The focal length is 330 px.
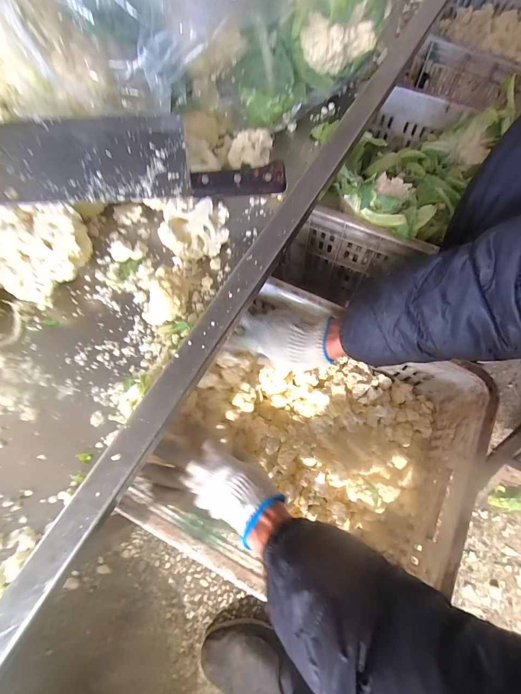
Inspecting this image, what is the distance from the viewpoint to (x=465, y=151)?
2.020 feet

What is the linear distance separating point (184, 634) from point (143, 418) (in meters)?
0.561

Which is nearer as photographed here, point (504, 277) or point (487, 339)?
point (504, 277)

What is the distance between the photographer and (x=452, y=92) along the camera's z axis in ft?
2.579

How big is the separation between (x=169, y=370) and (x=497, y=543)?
2.333ft

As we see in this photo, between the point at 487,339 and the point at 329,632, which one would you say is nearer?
the point at 329,632

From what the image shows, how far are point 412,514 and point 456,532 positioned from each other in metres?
0.118

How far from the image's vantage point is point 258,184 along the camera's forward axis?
335mm

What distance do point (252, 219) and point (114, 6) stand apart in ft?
0.727

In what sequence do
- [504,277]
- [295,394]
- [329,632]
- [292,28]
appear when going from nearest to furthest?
[329,632] → [504,277] → [292,28] → [295,394]

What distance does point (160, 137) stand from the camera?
13.07 inches

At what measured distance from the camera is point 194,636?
1.926ft

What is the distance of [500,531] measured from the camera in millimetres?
623

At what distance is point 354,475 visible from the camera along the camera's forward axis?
502mm

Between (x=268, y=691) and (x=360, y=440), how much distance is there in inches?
15.53

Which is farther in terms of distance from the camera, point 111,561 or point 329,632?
point 111,561

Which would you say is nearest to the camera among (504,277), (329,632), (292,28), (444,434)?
(329,632)

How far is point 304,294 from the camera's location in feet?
1.588

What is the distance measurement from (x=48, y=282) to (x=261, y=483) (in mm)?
336

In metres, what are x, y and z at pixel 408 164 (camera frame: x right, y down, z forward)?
(0.288, -0.357, 0.627)

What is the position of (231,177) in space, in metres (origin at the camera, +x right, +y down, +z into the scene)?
(-0.030, -0.174, 0.332)

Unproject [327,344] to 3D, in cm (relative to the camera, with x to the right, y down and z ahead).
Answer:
(8.8, -0.4, 43.0)

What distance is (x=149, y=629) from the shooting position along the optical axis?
1.939 feet
